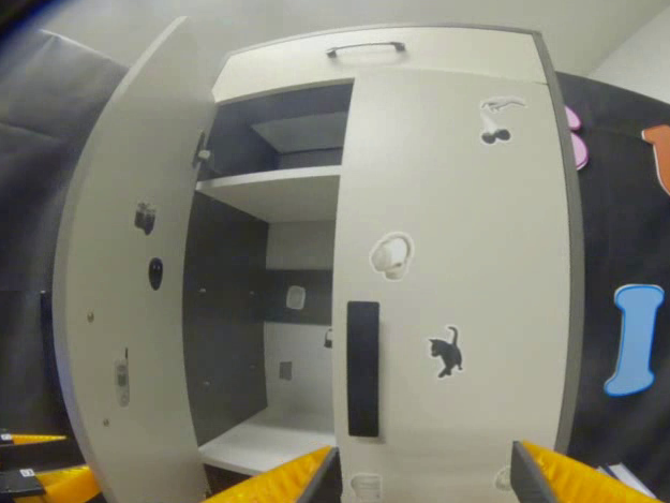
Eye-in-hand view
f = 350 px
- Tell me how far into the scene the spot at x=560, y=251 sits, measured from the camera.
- About 0.314 m.
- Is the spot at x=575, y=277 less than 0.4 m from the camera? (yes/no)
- Yes
